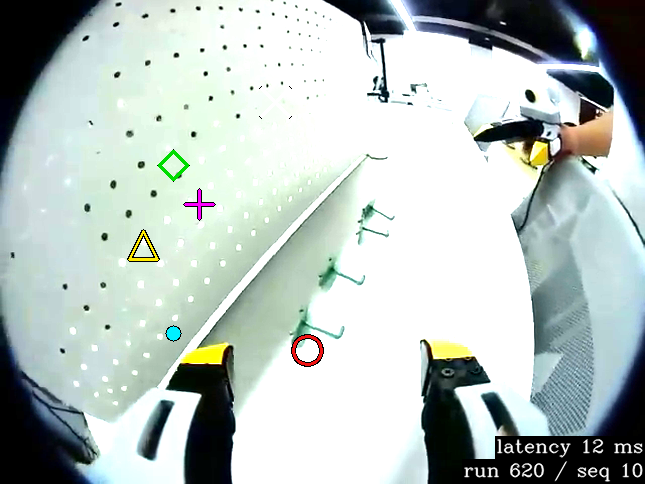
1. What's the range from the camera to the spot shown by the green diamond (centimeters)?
12.8 cm
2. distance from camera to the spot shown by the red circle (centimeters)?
18.3 cm
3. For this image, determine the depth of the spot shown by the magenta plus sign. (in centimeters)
16.2 cm
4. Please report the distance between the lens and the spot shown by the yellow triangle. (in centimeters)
12.1 cm
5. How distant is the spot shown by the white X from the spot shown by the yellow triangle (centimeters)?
20.2 cm
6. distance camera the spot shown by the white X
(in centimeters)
20.1 cm
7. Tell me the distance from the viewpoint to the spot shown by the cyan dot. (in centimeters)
15.8 cm
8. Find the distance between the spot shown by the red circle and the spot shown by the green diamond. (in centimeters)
19.9 cm
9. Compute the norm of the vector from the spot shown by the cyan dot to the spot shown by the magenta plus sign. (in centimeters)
12.9 cm
